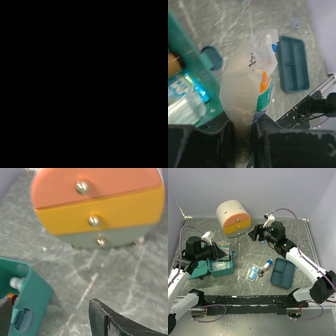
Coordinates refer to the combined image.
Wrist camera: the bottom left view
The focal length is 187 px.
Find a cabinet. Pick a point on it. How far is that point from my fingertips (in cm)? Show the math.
Where the fingertips would meet: at (53, 300), depth ~ 14.9 cm
Cabinet: at (98, 204), depth ~ 31.7 cm
Ahead = object depth - fingertip depth = 31.7 - 14.9 = 16.8 cm
Right of the fingertips ~ 7.4 cm
Down from the fingertips ~ -14.4 cm
Straight-line distance = sqrt(ahead**2 + right**2 + down**2) = sqrt(16.8**2 + 7.4**2 + (-14.4)**2) = 23.3 cm
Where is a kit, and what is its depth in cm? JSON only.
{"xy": [32, 295], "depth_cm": 39.1}
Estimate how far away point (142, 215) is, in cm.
32.5
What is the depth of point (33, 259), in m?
0.55
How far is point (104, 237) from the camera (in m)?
0.40
